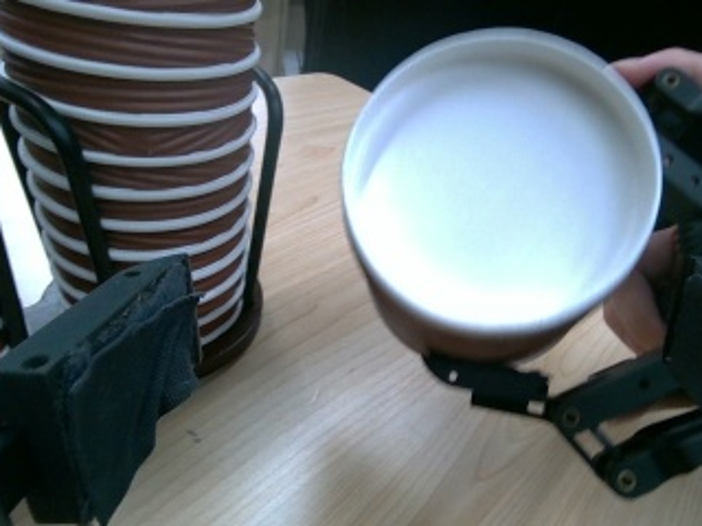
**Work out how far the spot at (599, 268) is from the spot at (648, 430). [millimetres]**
80

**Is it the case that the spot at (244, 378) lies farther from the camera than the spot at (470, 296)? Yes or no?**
yes

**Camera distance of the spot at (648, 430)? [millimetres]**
139

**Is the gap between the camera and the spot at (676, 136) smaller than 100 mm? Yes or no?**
no

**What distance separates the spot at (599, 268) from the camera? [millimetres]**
93

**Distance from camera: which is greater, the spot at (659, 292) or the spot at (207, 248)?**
spot at (207, 248)

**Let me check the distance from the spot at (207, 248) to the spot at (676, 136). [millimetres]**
179

